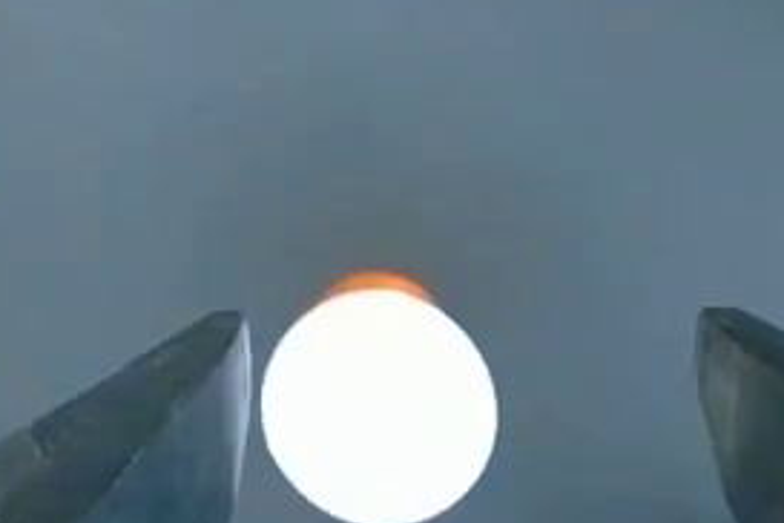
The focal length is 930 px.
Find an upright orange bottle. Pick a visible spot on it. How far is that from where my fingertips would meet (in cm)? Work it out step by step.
Where the fingertips would meet: pixel (470, 345), depth ≈ 10.9 cm
Upright orange bottle: pixel (377, 403), depth ≈ 18.7 cm
Forward = object depth − fingertip depth = 18.7 − 10.9 = 7.8 cm
Right of the fingertips ≈ -1.1 cm
Down from the fingertips ≈ 2.5 cm
Distance = √(forward² + right² + down²) = √(7.8² + (-1.1)² + 2.5²) = 8.3 cm
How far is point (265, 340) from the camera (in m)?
0.252
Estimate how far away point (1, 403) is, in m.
0.251
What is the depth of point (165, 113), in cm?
24.8
